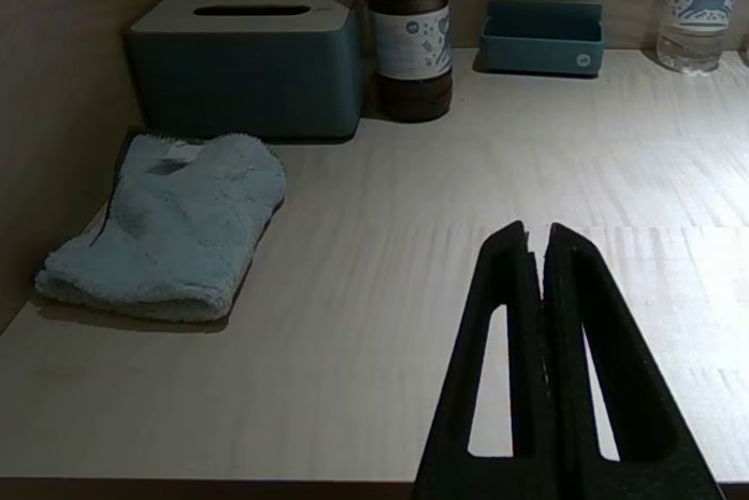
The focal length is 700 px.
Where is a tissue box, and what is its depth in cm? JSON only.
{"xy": [244, 57], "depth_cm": 50.9}
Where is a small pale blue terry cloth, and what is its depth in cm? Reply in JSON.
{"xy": [154, 267], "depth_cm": 39.3}
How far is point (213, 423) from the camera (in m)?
0.332
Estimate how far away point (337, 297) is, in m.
0.407
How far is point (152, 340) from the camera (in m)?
0.376
